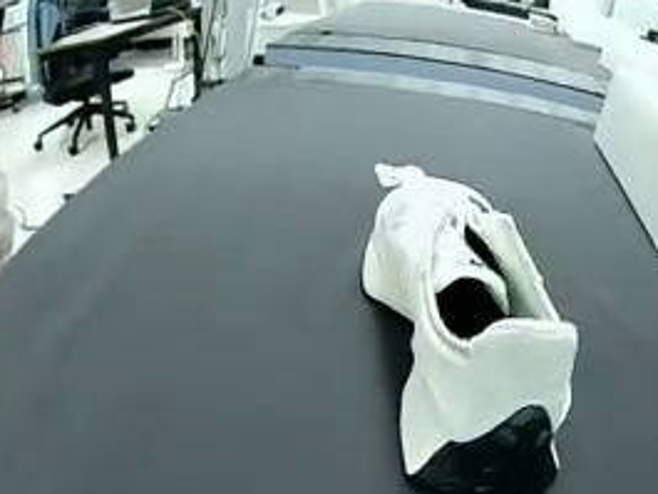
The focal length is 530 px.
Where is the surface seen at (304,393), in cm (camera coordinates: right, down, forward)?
(-1.7, 9.2, 32.6)

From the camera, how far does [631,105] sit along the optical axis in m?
0.625

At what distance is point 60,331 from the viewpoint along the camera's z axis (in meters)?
0.378

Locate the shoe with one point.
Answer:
(465, 321)

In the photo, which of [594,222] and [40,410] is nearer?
[40,410]

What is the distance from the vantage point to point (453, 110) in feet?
2.779

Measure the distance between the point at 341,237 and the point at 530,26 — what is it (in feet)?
7.266

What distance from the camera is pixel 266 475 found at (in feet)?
0.895

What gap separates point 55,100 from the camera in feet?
9.119

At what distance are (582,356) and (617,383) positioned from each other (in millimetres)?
35

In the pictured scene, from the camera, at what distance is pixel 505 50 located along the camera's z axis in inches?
57.56

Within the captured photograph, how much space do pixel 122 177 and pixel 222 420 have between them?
41.1cm

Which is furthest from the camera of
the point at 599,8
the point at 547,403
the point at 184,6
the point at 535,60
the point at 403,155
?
the point at 599,8

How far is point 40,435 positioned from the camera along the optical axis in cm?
29.4

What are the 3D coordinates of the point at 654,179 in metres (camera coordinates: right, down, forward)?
(0.373, -0.098, 0.530)

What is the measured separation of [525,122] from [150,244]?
638mm

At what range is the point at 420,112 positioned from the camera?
32.40 inches

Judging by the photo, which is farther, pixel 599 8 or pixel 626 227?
pixel 599 8
